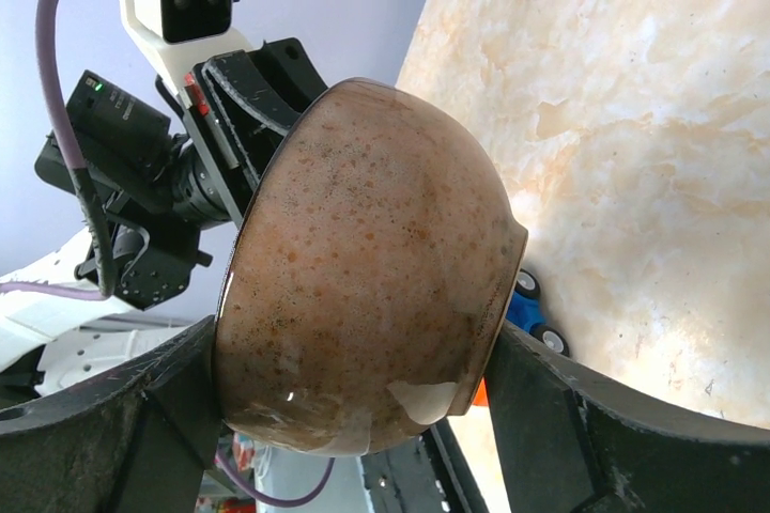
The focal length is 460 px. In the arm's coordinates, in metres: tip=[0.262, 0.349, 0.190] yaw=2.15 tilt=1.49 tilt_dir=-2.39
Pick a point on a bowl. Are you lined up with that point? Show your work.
Bowl: pixel (381, 243)
Where the gripper would land if it went straight down: (698, 381)
Error right in the image ~ 0.048 m (measured parallel to the ground, though from here the point appears left of the landing spot)
Error up in the image ~ 0.000 m
Image right, in the arm's axes = (cos(yaw), sin(yaw)) = (cos(2.15), sin(2.15)) = (-0.547, 0.837)
Image up, in the arm's axes = (-sin(yaw), cos(yaw)) = (-0.837, -0.547)
Move = error right * image right + error up * image up = 0.048 * (-0.547, 0.837) + 0.000 * (-0.837, -0.547) = (-0.026, 0.040) m
Target = tip + move = (0.262, 0.349) + (-0.026, 0.040) = (0.236, 0.389) m
Length of the move = sqrt((-0.026)**2 + 0.040**2) = 0.048 m
Lined up (within 0.02 m)? 0.048 >= 0.02, so no
